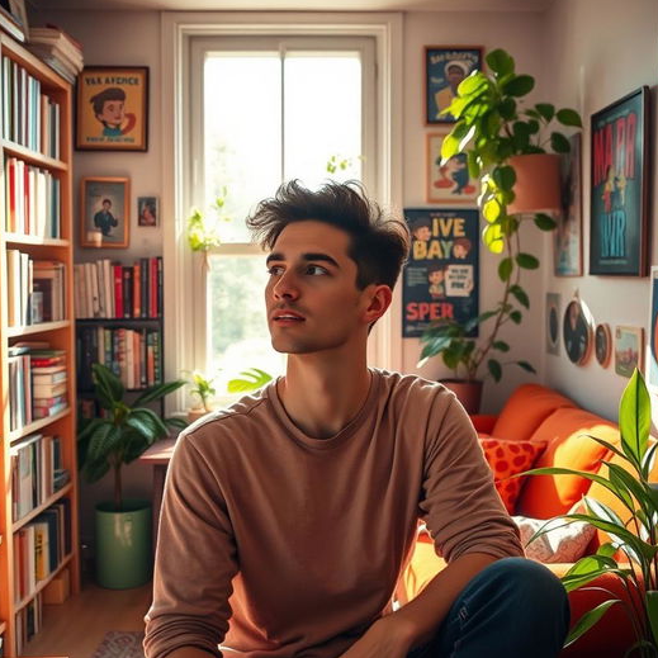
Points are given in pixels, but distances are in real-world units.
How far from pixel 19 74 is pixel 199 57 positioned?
1.20 m

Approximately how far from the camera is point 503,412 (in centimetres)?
365

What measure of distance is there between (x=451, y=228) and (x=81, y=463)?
6.90 feet

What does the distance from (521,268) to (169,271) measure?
170 cm

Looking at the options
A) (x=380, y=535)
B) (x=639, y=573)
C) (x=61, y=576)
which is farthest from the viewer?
(x=61, y=576)

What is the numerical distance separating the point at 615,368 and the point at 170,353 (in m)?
2.08

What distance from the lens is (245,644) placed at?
157 centimetres

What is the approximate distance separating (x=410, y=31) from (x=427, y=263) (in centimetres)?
114

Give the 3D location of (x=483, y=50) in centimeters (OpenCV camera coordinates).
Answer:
(76, -137, 398)

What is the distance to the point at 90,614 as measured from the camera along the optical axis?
3391mm

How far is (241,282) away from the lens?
414 cm

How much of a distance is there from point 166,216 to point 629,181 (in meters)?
2.17

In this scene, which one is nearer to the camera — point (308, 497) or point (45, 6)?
point (308, 497)

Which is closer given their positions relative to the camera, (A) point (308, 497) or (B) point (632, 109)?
(A) point (308, 497)

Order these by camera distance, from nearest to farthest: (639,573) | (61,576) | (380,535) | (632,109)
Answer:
(380,535)
(639,573)
(632,109)
(61,576)

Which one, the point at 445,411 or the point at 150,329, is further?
the point at 150,329

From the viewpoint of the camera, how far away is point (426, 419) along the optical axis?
5.24 feet

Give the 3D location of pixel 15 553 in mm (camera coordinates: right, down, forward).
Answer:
(-1164, 834, 3030)

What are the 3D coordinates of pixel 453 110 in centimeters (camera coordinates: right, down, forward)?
(53, -93, 344)

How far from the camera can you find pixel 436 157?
13.1ft

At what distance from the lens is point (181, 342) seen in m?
4.02

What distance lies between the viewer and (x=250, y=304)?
4.15 metres

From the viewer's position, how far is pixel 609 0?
10.0 ft
